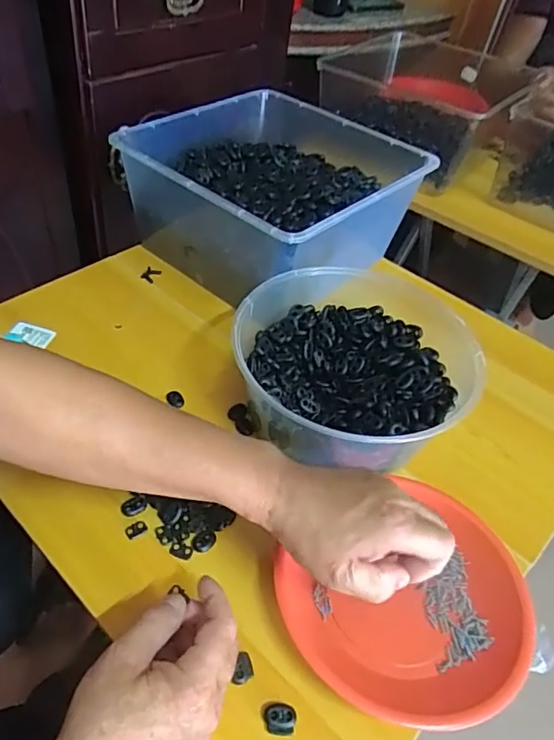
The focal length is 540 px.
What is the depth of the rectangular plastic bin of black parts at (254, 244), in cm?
69.8
